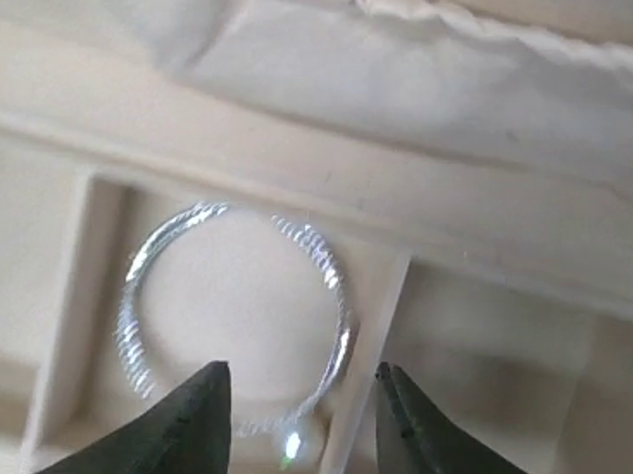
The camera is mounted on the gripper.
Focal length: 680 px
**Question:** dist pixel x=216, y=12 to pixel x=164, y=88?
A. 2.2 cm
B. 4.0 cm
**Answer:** B

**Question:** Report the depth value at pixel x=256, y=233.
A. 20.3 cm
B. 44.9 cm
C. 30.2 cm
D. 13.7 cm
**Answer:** A

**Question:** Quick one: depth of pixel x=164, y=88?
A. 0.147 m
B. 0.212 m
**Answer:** A

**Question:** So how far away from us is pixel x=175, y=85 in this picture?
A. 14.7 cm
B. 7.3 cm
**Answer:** A

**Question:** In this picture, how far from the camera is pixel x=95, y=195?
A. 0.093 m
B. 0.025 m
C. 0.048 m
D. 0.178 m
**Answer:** D

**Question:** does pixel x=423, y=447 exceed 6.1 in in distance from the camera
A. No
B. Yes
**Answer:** A

